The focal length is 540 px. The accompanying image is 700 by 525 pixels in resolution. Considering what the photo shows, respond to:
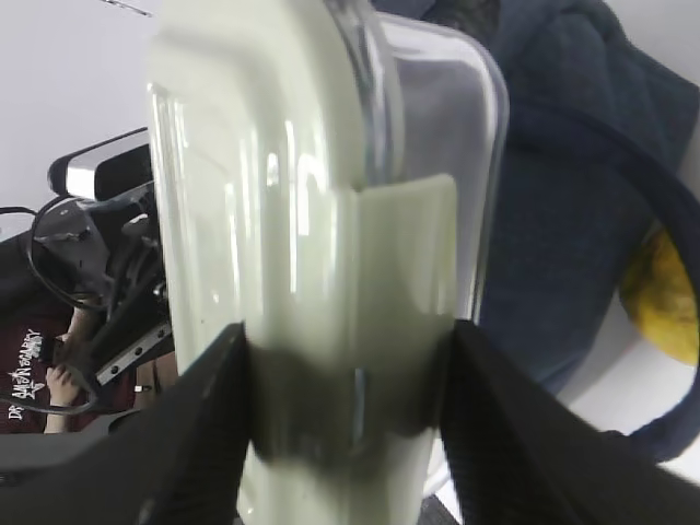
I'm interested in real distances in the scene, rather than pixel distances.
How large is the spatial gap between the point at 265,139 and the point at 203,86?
25mm

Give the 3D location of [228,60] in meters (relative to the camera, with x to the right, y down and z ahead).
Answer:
(-0.024, -0.035, 0.103)

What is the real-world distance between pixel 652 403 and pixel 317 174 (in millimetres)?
300

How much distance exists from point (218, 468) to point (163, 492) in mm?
25

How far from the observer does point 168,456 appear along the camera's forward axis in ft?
0.227

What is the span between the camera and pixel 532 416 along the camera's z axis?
0.080 meters

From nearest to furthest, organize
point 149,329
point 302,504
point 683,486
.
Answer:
point 683,486 → point 302,504 → point 149,329

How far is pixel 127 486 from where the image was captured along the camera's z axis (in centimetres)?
6.3

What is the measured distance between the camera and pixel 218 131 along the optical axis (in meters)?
0.111

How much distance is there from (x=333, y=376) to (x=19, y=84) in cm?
89.6

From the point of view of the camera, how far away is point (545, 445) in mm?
72

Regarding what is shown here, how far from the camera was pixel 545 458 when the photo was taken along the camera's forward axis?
6.9cm

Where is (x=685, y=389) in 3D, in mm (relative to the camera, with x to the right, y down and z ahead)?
(181, 80, 295)

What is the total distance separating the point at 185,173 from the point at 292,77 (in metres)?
0.052

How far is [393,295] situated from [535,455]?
33 mm

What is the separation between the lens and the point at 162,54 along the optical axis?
0.126 m

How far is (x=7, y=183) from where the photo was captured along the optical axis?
0.864 meters

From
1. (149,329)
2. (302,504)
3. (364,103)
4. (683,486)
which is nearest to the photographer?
(683,486)

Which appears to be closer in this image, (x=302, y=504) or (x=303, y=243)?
(x=303, y=243)

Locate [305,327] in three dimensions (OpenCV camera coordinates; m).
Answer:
(-0.008, 0.015, 0.096)

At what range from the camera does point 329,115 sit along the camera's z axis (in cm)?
8.5

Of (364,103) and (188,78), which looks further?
(188,78)

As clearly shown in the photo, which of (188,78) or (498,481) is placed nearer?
(498,481)
